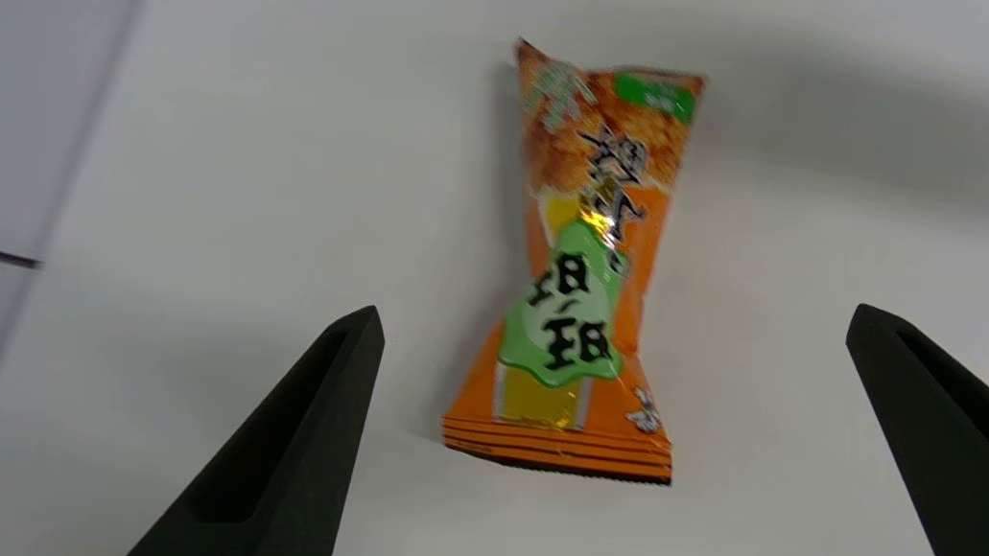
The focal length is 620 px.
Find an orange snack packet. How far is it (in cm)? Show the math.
Pixel: (553, 410)
Edges: (552, 468), (631, 68)
Apparent size = sqrt((631 - 552)**2 + (468 - 68)**2) = 408 px
Physical size ~ 19.5 cm
Distance = focal length * physical size / apparent size = 620 * 19.5 / 408 = 29.6 cm
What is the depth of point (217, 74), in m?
0.38
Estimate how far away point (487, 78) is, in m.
0.35
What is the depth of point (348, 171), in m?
0.36
